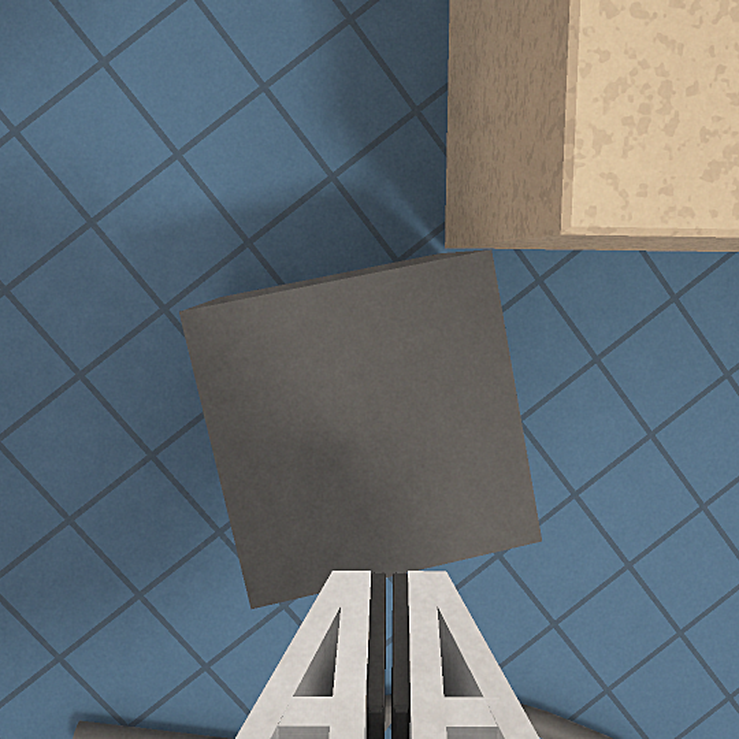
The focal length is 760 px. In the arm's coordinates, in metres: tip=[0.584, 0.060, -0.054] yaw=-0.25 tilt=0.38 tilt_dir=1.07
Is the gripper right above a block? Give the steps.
Block: pixel (364, 422)
Going straight down, the gripper lands at: (372, 540)
Offset right in the picture ≈ -0.001 m
Offset up in the picture ≈ 0.017 m
Picture right, in the arm's axes = (cos(yaw), sin(yaw)) = (cos(-0.25), sin(-0.25)) = (0.969, -0.247)
Picture up, in the arm's axes = (-sin(yaw), cos(yaw)) = (0.247, 0.969)
Move = offset right × picture right + offset up × picture up = -0.001 × (0.969, -0.247) + 0.017 × (0.247, 0.969) = (0.003, 0.017) m
Target = tip + move = (0.584, 0.060) + (0.003, 0.017) = (0.587, 0.077) m
Distance to move = √(0.003² + 0.017²) = 0.017 m
Lined up (within 0.02 m)? 0.017 < 0.02, so yes
